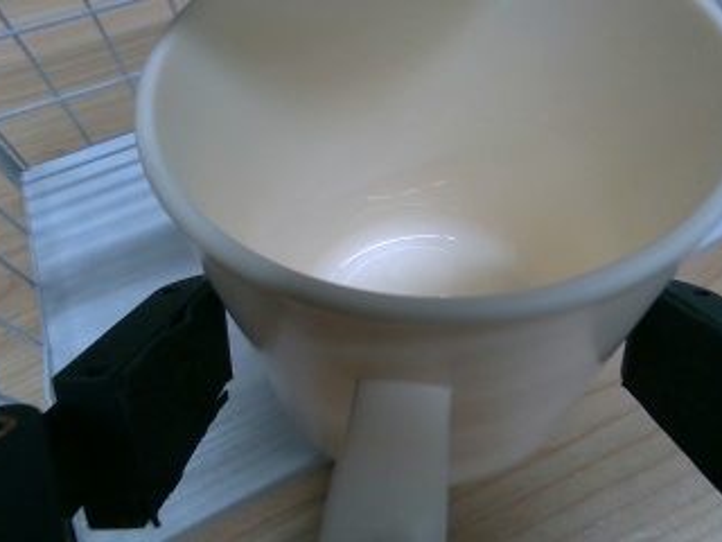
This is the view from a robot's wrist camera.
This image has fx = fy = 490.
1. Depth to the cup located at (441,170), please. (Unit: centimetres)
13.0 centimeters
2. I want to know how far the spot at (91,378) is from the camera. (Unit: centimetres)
6.6 centimeters
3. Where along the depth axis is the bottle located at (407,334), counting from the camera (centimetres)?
no bottle visible
